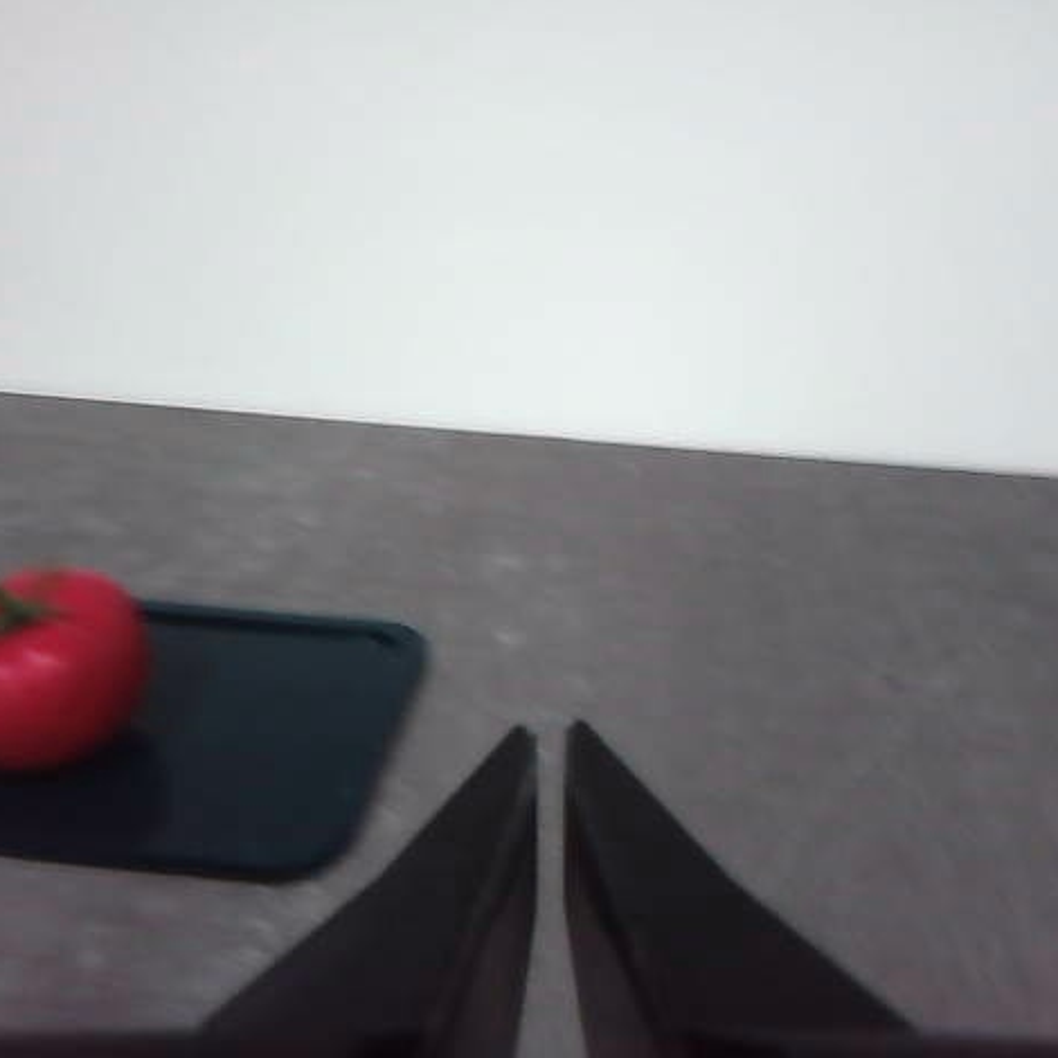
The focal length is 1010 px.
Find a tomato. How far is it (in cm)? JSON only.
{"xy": [34, 665], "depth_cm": 36.9}
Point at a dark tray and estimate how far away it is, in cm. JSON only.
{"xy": [244, 766], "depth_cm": 40.6}
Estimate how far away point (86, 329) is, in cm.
75.4
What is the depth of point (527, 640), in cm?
50.4
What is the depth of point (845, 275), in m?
0.688
